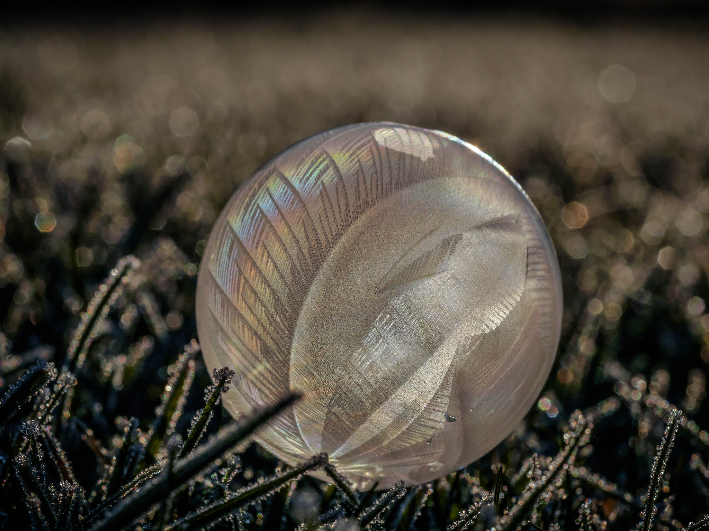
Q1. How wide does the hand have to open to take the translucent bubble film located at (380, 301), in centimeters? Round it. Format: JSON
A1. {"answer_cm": 5}

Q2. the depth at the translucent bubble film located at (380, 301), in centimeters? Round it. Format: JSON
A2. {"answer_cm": 13}

